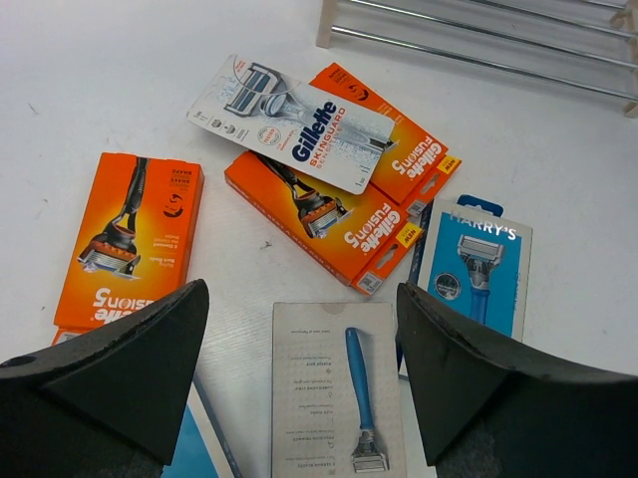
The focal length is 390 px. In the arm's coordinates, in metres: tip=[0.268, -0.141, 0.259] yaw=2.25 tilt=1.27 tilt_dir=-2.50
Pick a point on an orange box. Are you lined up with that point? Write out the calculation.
Orange box: at (132, 251)
Spot straight below the gripper: (280, 352)
Offset right in the picture ~ -0.144 m
Offset up in the picture ~ 0.088 m
Picture right, in the arm's axes = (cos(yaw), sin(yaw)) = (cos(2.25), sin(2.25)) = (-0.628, 0.778)
Picture up, in the arm's axes = (-sin(yaw), cos(yaw)) = (-0.778, -0.628)
Move = offset right * picture right + offset up * picture up = -0.144 * (-0.628, 0.778) + 0.088 * (-0.778, -0.628) = (0.022, -0.167) m
Goal = tip + move = (0.268, -0.141) + (0.022, -0.167) = (0.290, -0.308) m
Distance to move = sqrt(0.022**2 + (-0.167)**2) = 0.168 m
Lined up (within 0.02 m)? 0.168 >= 0.02, so no
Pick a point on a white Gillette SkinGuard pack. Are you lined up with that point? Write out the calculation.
White Gillette SkinGuard pack: at (326, 136)
Spot straight below the gripper: (280, 352)
Offset right in the picture ~ 0.035 m
Offset up in the picture ~ 0.216 m
Picture right, in the arm's axes = (cos(yaw), sin(yaw)) = (cos(2.25), sin(2.25)) = (-0.628, 0.778)
Picture up, in the arm's axes = (-sin(yaw), cos(yaw)) = (-0.778, -0.628)
Move = offset right * picture right + offset up * picture up = 0.035 * (-0.628, 0.778) + 0.216 * (-0.778, -0.628) = (-0.190, -0.108) m
Goal = tip + move = (0.268, -0.141) + (-0.190, -0.108) = (0.078, -0.249) m
Distance to move = sqrt((-0.190)**2 + (-0.108)**2) = 0.219 m
Lined up (within 0.02 m)? 0.219 >= 0.02, so no
